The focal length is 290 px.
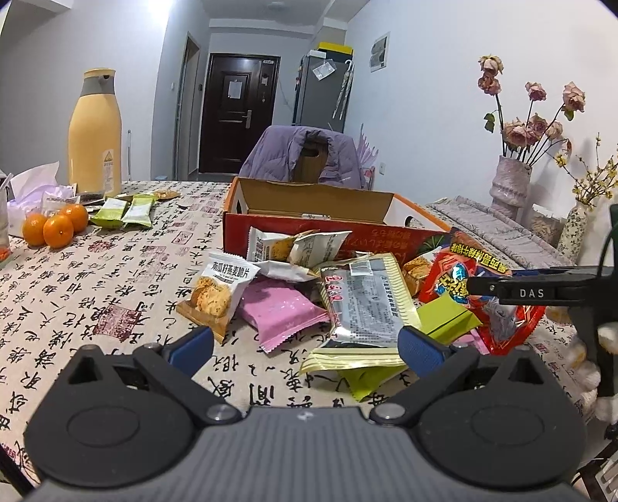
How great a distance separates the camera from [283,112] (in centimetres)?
446.2

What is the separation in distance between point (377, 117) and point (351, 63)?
46.76 inches

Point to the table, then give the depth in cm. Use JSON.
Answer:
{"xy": [96, 290], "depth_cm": 25.5}

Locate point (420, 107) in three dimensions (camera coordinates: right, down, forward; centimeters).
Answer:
(70.8, -93.6, 152.7)

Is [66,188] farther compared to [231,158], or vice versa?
[231,158]

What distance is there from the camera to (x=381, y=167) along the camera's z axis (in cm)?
210.0

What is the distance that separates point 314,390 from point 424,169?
1.60 meters

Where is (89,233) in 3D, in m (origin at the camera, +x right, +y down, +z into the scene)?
(-0.361, -0.041, 0.382)

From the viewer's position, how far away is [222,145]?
4.50m

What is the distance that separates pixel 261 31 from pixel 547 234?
4975mm

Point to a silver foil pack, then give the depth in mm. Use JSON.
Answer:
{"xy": [362, 305], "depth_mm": 235}

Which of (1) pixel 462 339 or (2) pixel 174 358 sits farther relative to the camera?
(1) pixel 462 339

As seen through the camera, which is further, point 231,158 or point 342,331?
point 231,158

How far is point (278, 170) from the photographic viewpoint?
1.29m

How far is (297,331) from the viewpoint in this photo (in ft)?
0.79

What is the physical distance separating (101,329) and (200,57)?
183.81 inches

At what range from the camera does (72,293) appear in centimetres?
24.2

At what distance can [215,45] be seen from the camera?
3.65 meters

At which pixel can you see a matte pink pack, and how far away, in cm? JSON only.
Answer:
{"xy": [282, 309], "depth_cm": 25.7}

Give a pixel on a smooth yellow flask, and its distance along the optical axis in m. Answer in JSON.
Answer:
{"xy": [95, 131], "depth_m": 0.455}

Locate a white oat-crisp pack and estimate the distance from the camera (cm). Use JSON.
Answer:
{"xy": [220, 290], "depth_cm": 25.3}

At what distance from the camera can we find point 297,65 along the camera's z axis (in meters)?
4.08

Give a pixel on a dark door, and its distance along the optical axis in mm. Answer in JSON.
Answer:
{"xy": [237, 112], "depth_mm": 4319}
